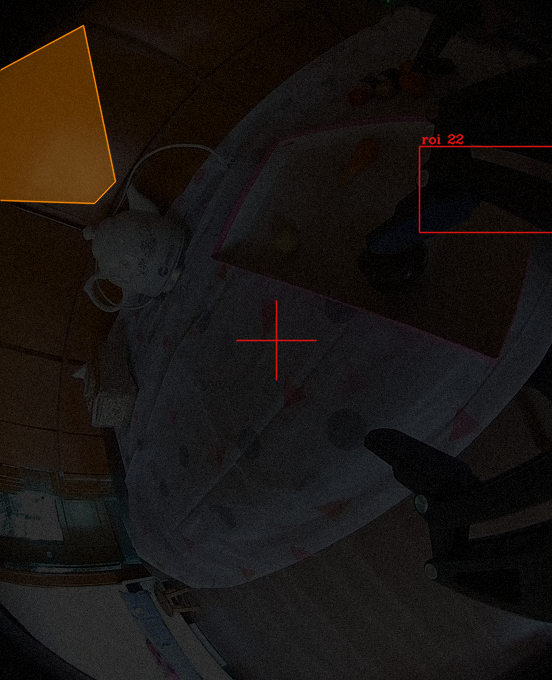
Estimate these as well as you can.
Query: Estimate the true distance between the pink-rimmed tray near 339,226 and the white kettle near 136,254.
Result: I get 12.9 in.
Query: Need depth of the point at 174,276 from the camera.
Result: Its depth is about 16.3 in.
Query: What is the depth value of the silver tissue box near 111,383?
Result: 16.4 in from the camera.
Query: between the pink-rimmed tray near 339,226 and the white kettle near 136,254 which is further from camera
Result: The white kettle is deeper.
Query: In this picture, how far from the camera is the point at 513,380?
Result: Depth: 5.1 in.
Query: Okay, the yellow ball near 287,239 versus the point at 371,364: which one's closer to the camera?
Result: The point at 371,364 is in front.
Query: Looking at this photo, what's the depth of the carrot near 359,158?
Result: About 7.8 in from the camera.
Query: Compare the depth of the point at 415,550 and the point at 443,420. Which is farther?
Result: The point at 415,550 is the farther one.
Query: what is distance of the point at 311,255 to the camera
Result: Depth: 8.9 in.
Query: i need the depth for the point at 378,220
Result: The point at 378,220 sits about 7.5 in away.
